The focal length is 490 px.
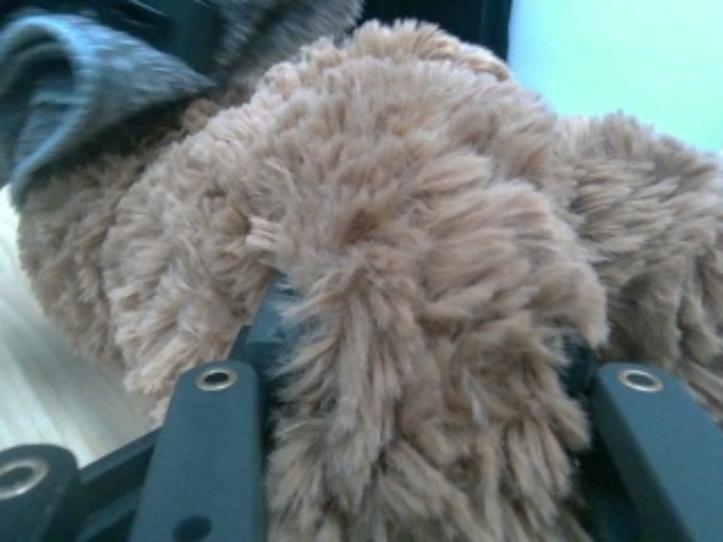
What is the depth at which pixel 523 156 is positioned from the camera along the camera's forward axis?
3.37 inches

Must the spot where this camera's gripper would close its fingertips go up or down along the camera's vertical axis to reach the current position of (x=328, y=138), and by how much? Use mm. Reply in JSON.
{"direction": "up", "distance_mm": 30}

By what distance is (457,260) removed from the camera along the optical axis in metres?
0.080

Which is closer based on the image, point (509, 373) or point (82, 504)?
point (82, 504)

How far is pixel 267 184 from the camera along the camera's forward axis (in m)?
0.088

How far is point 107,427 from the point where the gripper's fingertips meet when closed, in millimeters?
159

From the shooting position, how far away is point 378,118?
0.085m

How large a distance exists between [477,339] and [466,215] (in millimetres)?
20

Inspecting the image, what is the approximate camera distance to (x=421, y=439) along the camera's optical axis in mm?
76

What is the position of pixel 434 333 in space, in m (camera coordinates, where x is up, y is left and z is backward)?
(-0.010, -0.012, -0.079)

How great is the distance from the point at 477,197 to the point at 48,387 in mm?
227

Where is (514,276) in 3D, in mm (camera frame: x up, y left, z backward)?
(-1, -24, -79)

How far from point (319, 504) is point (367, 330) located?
28 mm

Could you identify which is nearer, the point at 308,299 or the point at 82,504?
the point at 82,504

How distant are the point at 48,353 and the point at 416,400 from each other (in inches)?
9.25

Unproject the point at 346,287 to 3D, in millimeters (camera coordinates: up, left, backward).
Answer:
(-3, 2, -80)

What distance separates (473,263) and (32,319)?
0.273 meters

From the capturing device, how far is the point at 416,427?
0.077 meters

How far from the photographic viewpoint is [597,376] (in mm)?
73

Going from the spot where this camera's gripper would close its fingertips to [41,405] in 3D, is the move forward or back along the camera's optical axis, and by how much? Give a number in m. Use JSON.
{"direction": "forward", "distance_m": 0.103}

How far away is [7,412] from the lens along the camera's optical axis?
0.213 meters

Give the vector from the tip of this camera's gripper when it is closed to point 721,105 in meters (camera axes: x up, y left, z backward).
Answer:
(0.489, -1.038, -1.311)

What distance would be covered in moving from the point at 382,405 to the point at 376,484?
0.040 feet

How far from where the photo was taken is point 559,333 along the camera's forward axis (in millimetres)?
78
